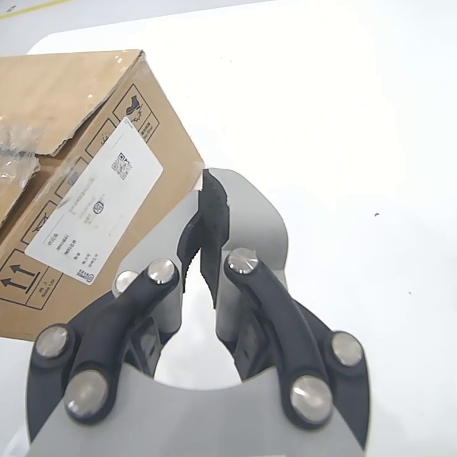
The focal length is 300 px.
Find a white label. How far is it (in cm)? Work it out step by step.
Pixel: (80, 234)
Endpoints: (56, 269), (146, 146)
Span in pixels = √((146 - 56)² + (269 - 146)²) = 152 px
True span ≈ 12.2 cm
Depth = focal length · true span / span in pixels = 300 · 12.2 / 152 = 24.1 cm
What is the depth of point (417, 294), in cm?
22.9
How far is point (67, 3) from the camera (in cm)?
274.0
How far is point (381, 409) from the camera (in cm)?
20.2
